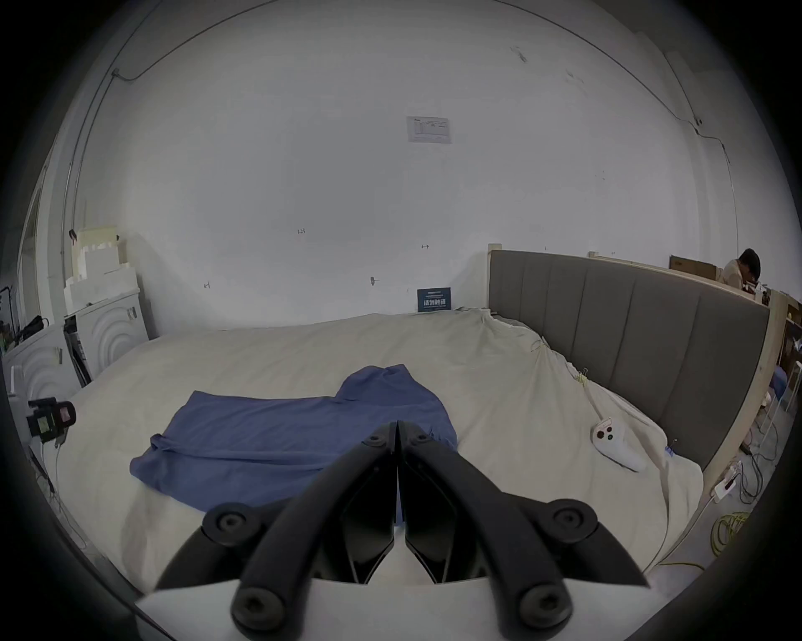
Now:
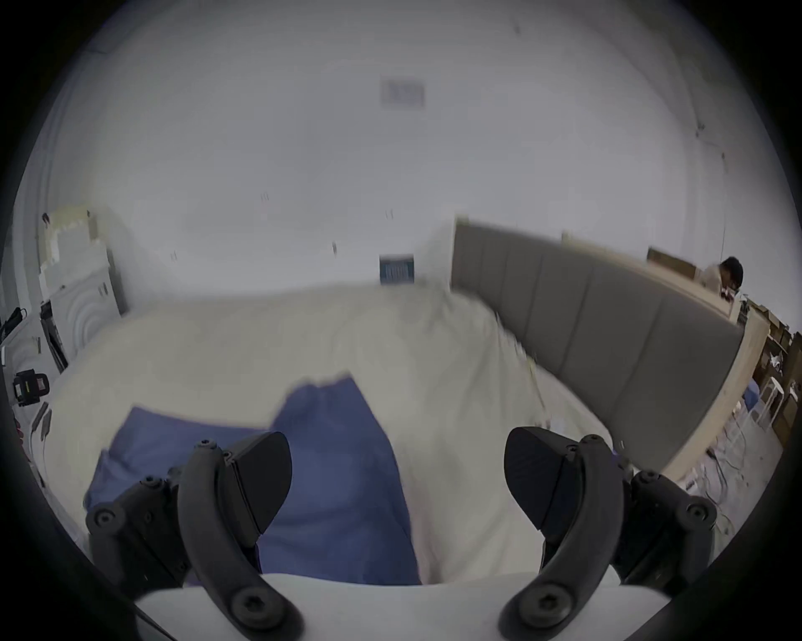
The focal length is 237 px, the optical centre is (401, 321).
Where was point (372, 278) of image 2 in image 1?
[410, 309]
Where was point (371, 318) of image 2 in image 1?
[418, 346]
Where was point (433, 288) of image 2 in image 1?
[474, 315]
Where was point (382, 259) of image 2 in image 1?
[420, 292]
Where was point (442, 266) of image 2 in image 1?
[478, 295]
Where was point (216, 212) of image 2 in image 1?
[252, 243]
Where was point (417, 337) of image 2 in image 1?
[468, 362]
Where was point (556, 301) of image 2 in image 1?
[602, 314]
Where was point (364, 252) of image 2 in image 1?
[401, 283]
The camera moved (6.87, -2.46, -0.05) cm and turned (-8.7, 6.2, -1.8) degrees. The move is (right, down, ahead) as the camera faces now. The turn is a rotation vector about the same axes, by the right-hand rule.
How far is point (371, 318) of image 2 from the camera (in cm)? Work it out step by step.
Match in image 1: (418, 346)
Lens distortion: small
With the camera's turn undone = (418, 346) rotated by (8.7, -6.2, 1.8) degrees = (392, 310)
Parallax in x = 392 − 371 = 21 px
Pixels from centre = 392 − 401 = -9 px
Depth = (focal length × move right − pixels from centre × move ahead) ÷ parallax = (237 × 6.87 − (-9) × (-0.05)) ÷ 21 = (1628.19 − 0.45) ÷ 21 = 1627.74 ÷ 21 = 77.5 cm
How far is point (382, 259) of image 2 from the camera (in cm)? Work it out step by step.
Match in image 1: (420, 292)
Lens distortion: small
With the camera's turn undone = (420, 292) rotated by (8.7, -6.2, 1.8) degrees = (396, 255)
Parallax in x = 396 − 382 = 14 px
Pixels from centre = 396 − 401 = -5 px
Depth = (focal length × move right − pixels from centre × move ahead) ÷ parallax = (237 × 6.87 − (-5) × (-0.05)) ÷ 14 = (1628.19 − 0.25) ÷ 14 = 1627.94 ÷ 14 = 116.3 cm
